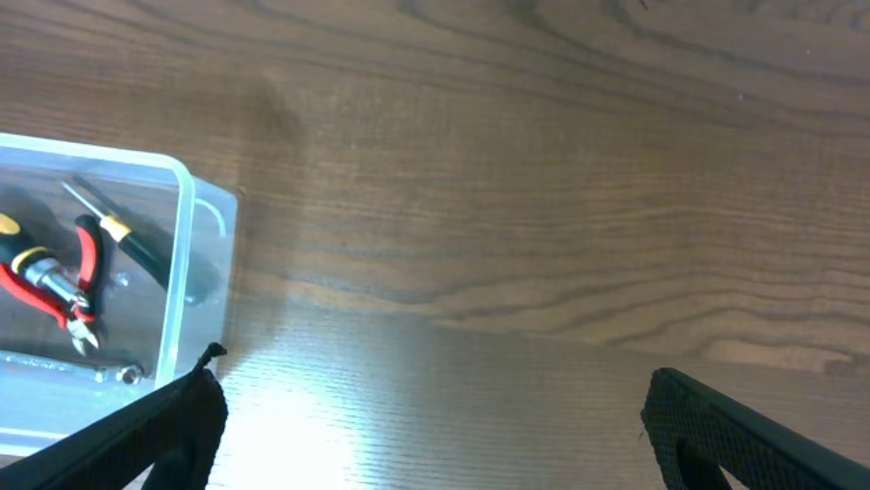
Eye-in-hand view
The pliers: left or right of the hand?
[A] left
[B] right
A
Robot, how far forward along the gripper's pointing direction is the pliers from your fingertips?
[A] 8.2 inches
[B] 3.8 inches
A
